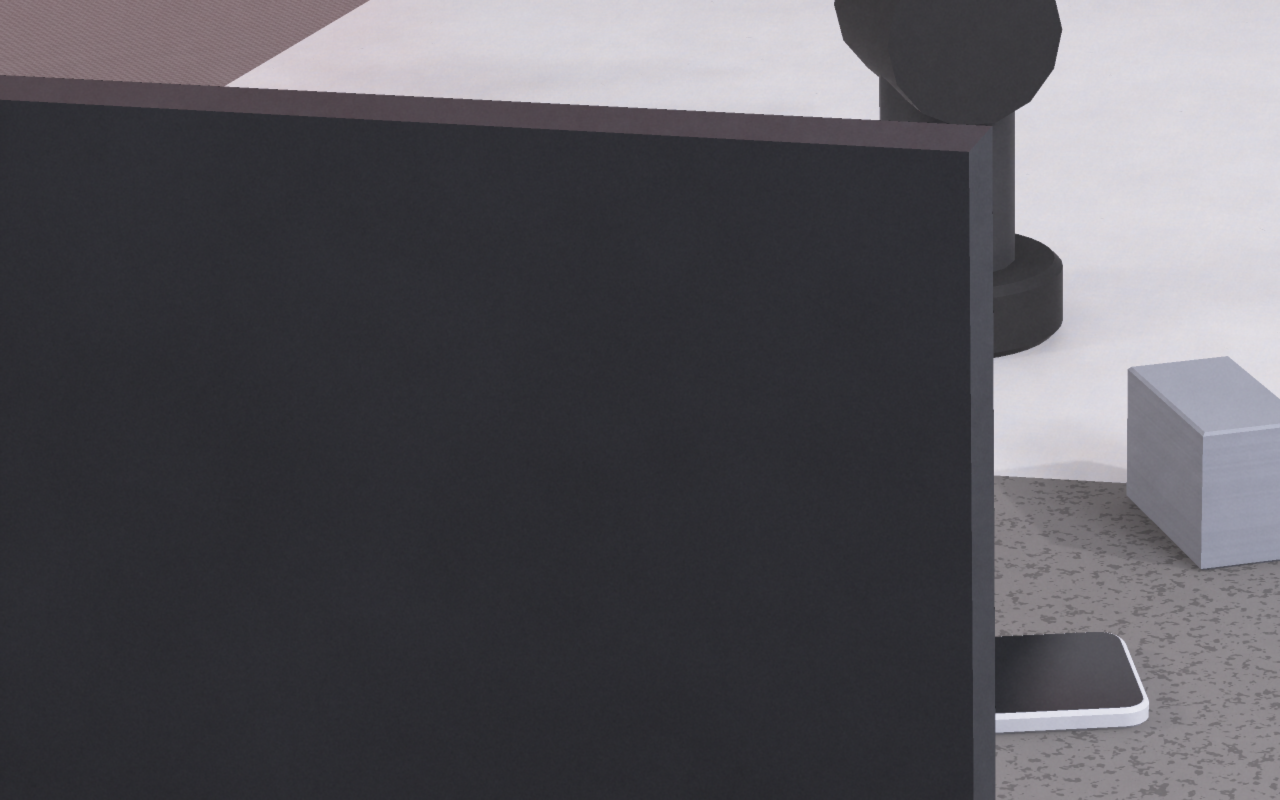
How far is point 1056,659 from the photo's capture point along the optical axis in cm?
135.1

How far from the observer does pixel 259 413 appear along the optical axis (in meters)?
0.808

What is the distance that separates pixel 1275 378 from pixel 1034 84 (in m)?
0.173

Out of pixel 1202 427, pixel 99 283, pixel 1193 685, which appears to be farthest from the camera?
pixel 1202 427

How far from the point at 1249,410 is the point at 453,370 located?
0.720 meters

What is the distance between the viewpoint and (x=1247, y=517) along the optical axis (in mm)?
1443

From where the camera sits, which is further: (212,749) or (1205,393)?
(1205,393)

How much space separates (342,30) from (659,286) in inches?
64.14

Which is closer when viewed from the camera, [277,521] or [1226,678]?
[277,521]

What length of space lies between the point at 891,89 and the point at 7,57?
4427 millimetres

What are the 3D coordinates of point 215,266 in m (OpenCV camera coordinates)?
(-0.093, -0.029, 0.799)

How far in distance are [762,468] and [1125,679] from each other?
0.586 m

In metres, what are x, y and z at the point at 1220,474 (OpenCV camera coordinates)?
(0.228, 0.029, 1.435)

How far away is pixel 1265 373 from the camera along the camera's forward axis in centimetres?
167.0

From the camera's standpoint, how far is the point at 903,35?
165.0cm

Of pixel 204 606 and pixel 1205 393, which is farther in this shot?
pixel 1205 393

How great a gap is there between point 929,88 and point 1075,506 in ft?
0.784

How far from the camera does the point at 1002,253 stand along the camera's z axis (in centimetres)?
171.6

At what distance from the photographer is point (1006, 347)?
1.701 metres

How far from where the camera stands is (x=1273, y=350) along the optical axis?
5.579ft

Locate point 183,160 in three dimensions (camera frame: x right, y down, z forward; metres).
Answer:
(-0.099, -0.052, 0.793)

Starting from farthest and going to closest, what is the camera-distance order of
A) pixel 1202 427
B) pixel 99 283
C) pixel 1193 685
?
pixel 1202 427, pixel 1193 685, pixel 99 283

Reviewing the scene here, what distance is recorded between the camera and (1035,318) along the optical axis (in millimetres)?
1707
